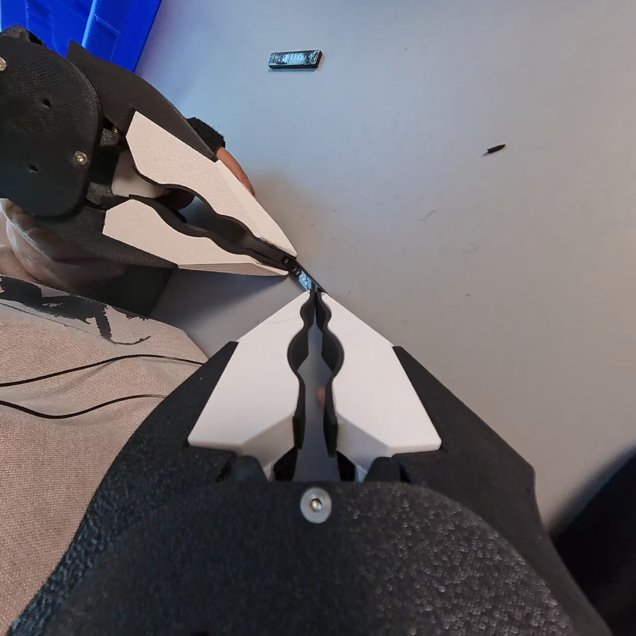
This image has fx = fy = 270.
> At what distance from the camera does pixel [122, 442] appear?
about 15.4 centimetres
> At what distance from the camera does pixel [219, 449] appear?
about 6.3 centimetres
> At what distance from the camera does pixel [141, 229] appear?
about 14.6 centimetres
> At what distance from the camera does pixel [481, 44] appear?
about 11.3 centimetres
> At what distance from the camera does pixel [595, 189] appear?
about 9.1 centimetres
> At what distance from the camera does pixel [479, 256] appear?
about 11.2 centimetres
